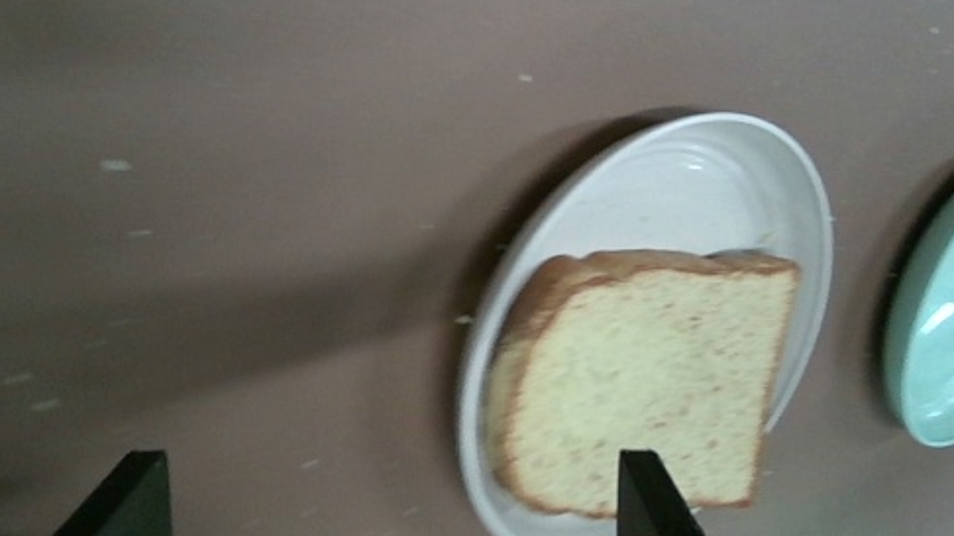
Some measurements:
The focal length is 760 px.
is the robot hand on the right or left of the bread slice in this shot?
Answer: left
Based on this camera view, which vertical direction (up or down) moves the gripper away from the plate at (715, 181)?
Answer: down
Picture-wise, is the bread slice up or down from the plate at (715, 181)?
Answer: down
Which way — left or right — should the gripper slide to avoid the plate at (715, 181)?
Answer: left
